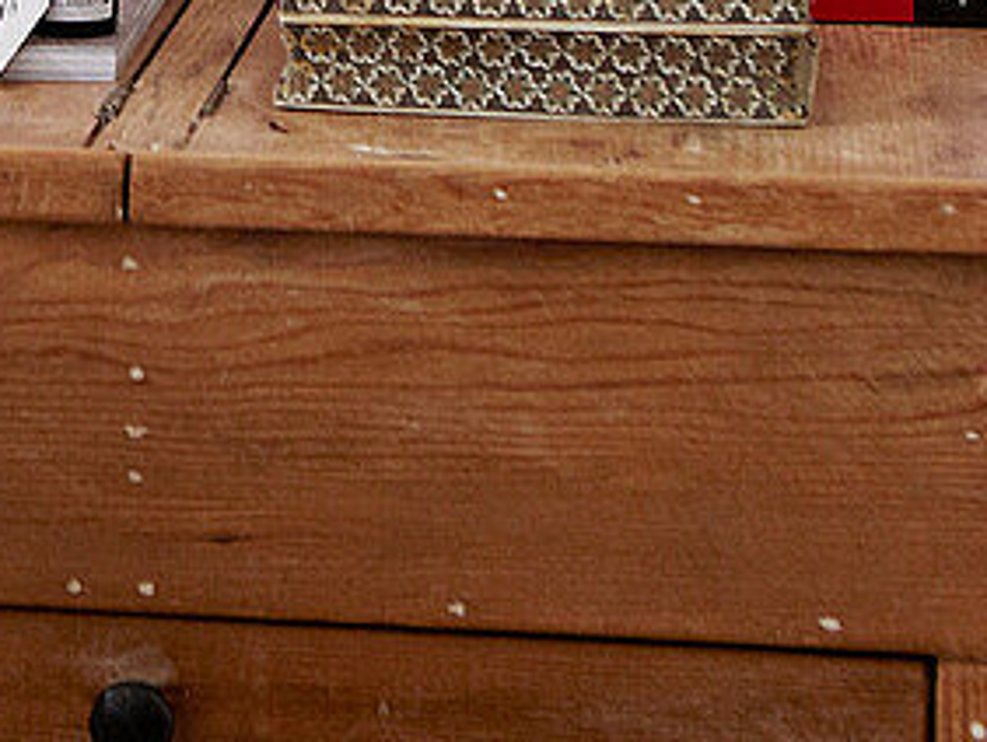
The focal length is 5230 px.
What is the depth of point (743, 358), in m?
1.316
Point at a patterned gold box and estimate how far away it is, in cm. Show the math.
Location: (551, 12)
Edges: (285, 8), (806, 22)
Size in the image = sqrt((806 - 285)^2 + (22 - 8)^2) = 521 px
Physical size ≈ 13.5 cm
Depth = focal length * physical size / size in the image = 5230 * 13.5 / 521 = 135.5 cm
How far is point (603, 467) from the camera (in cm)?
132.5
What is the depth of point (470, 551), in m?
1.334
